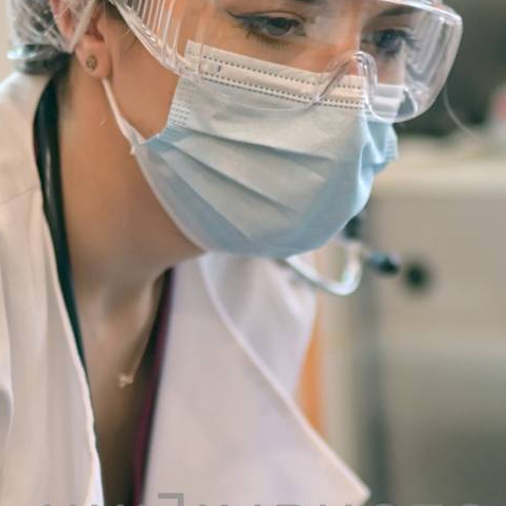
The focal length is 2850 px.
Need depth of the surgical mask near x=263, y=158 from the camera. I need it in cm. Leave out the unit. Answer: 131.6
